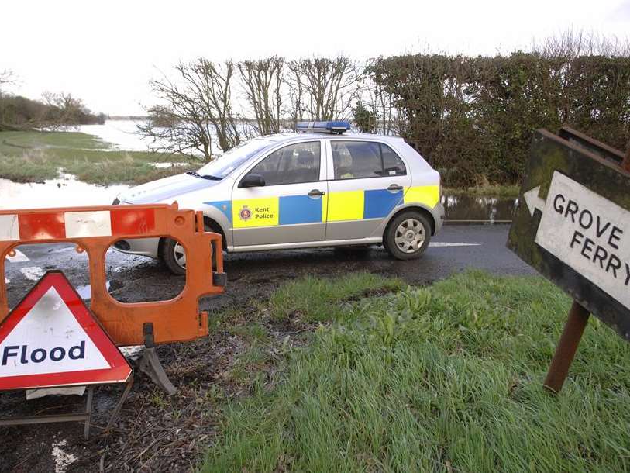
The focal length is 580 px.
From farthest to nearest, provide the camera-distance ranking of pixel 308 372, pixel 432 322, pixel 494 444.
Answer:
pixel 432 322, pixel 308 372, pixel 494 444

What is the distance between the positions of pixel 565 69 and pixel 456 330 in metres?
11.6

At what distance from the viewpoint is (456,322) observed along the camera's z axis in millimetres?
4171

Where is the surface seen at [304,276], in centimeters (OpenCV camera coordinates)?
(-11, 44, 650)

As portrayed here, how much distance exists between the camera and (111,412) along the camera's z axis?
3525mm

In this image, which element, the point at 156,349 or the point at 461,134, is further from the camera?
the point at 461,134

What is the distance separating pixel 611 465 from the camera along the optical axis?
2.40 m

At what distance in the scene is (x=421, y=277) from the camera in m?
6.86

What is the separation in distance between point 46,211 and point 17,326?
72cm

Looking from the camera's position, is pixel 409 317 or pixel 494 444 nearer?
pixel 494 444

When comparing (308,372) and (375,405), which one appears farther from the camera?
(308,372)

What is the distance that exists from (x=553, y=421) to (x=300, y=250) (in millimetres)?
5814

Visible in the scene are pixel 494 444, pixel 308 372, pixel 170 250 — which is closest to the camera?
pixel 494 444

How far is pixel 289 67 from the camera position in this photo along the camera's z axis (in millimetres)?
14029

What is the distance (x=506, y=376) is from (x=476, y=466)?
82 cm

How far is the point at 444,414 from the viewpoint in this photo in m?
2.84

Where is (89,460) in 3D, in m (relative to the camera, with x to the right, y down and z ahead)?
(-1.18, 1.17, 3.01)

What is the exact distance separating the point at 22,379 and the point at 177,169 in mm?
11619

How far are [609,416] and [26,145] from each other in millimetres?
29188

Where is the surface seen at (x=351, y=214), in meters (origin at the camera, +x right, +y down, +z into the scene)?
(0.45, -0.27, 7.21)

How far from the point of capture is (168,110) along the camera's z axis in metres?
13.8

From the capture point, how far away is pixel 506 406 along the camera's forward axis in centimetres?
285

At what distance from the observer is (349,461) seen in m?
2.58
